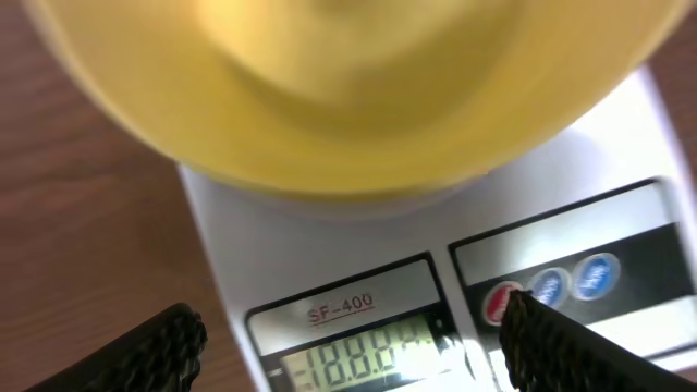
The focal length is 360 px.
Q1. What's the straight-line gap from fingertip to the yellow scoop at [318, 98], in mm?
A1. 62 millimetres

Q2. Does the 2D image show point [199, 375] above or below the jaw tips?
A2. below

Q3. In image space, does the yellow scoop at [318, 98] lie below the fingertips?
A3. no

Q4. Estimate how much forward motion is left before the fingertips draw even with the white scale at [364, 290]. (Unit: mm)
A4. 20 millimetres

